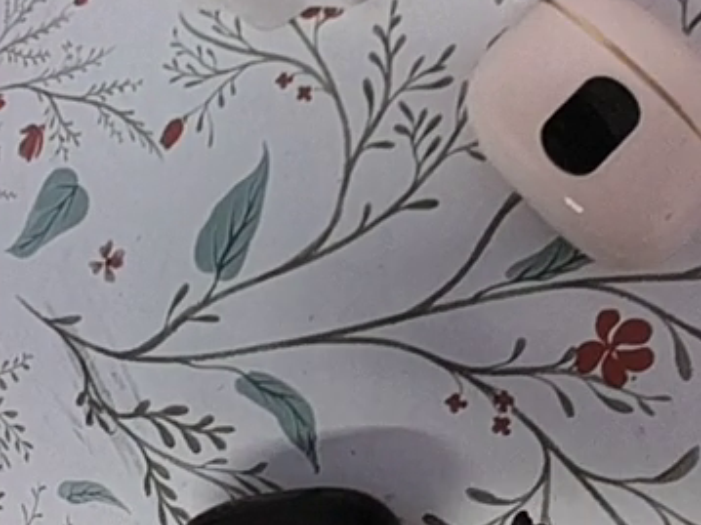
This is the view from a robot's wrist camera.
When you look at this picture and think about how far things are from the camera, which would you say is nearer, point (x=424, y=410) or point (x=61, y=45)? Point (x=424, y=410)
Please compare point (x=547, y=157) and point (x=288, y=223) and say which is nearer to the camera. Point (x=547, y=157)
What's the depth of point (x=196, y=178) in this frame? 16.0 cm
